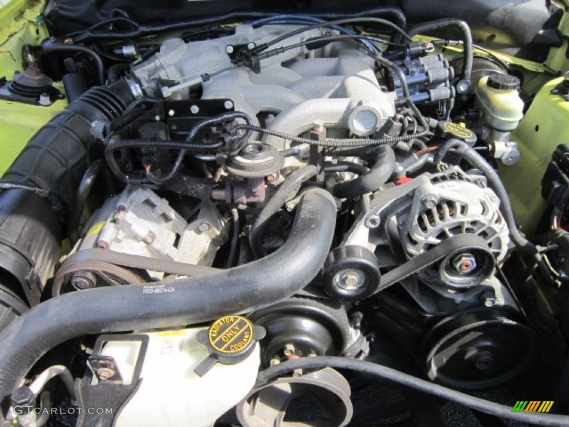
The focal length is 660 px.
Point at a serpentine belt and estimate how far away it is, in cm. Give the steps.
Pixel: (204, 271)
Edge pixels: (56, 274), (490, 257)
Size in the image = √((490 − 56)² + (274 − 257)²) = 434 px
Real size ≈ 65.1 cm
Depth = focal length × real size ÷ size in the image = 660 × 65.1 ÷ 434 = 99.0 cm
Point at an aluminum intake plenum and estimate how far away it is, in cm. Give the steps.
Pixel: (280, 82)
Edge pixels: (137, 66), (392, 100)
Size in the image = √((392 − 137)² + (100 − 66)²) = 257 px
Real size ≈ 48.0 cm
Depth = focal length × real size ÷ size in the image = 660 × 48.0 ÷ 257 = 123.3 cm
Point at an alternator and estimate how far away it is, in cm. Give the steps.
Pixel: (453, 214)
Edge pixels: (409, 214), (501, 215)
Size in the image = √((501 − 409)² + (215 − 214)²) = 92 px
Real size ≈ 14.2 cm
Depth = focal length × real size ÷ size in the image = 660 × 14.2 ÷ 92 = 101.9 cm
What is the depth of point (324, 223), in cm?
99.5
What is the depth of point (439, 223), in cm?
100.5
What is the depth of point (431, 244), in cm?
104.1
